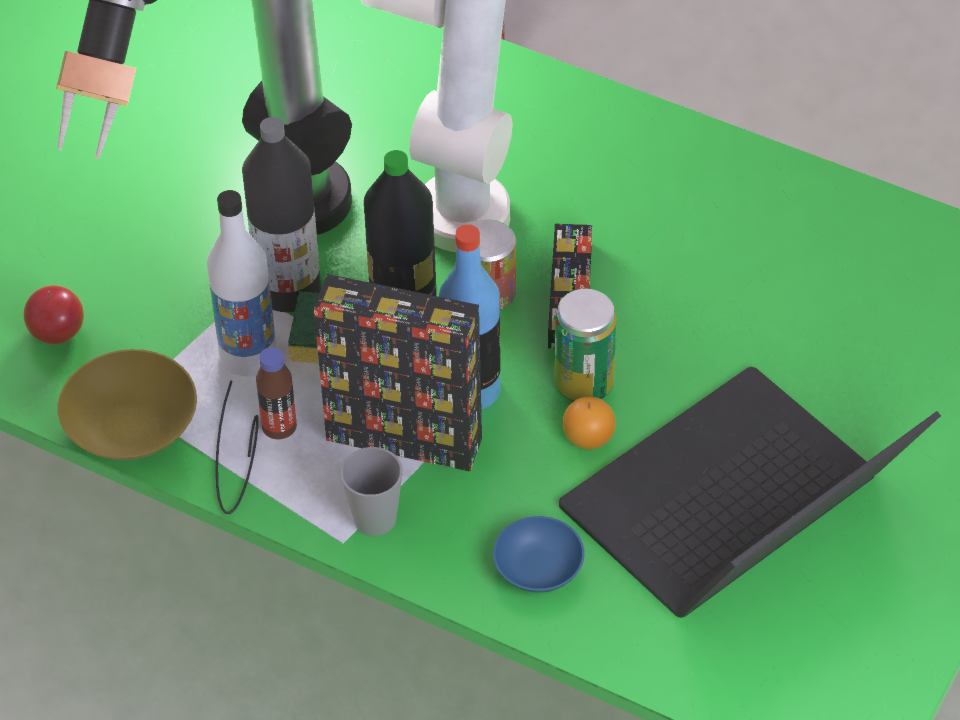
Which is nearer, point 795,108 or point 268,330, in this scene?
point 268,330

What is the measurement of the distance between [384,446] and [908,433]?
67.5 cm

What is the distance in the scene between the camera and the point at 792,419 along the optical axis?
3.597 m

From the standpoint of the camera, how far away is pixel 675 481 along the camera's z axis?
3537 mm

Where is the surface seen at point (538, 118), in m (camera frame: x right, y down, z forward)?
(0.083, -0.342, 3.963)

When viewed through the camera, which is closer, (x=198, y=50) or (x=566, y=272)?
(x=566, y=272)

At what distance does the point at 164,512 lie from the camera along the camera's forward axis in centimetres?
452.0

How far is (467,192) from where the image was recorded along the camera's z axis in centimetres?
374.7

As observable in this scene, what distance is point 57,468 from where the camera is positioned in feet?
15.026

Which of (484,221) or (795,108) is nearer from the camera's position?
(484,221)

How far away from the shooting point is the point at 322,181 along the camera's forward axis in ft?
12.458

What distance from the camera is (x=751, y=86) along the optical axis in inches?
201.36

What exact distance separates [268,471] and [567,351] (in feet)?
1.347

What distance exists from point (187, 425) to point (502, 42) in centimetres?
84.2

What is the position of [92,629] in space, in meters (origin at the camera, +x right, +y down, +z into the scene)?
(-0.606, 0.421, 4.378)

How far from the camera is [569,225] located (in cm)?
378.0

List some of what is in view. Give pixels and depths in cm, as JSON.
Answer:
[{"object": "cup", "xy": [372, 488], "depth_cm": 351.5}]

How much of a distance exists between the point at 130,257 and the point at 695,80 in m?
1.624
